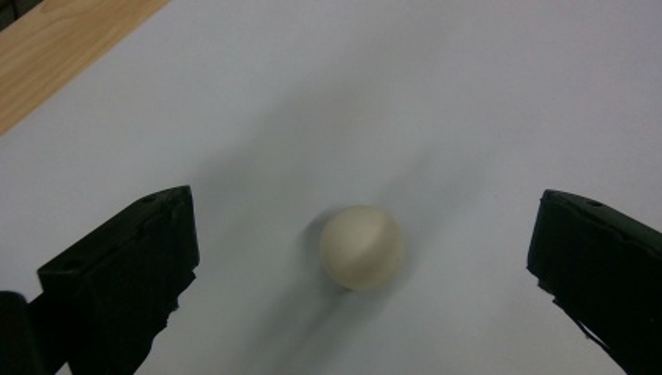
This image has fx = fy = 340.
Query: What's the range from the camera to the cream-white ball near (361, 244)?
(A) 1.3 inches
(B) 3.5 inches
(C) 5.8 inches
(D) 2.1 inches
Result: (C)
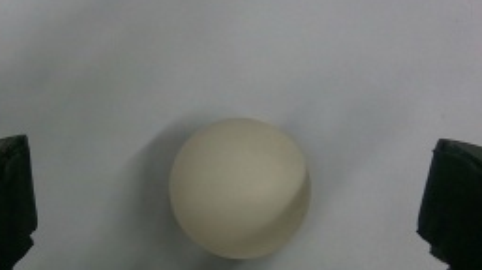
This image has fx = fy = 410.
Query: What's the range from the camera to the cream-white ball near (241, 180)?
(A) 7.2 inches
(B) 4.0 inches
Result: (B)
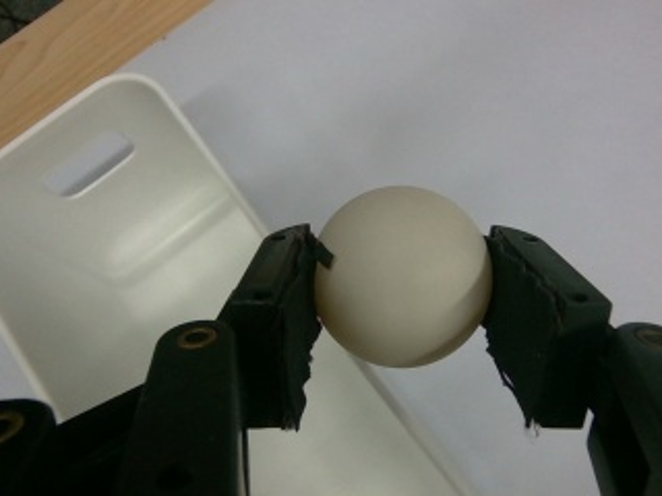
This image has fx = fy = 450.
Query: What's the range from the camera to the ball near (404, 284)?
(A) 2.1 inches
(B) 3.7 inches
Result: (B)
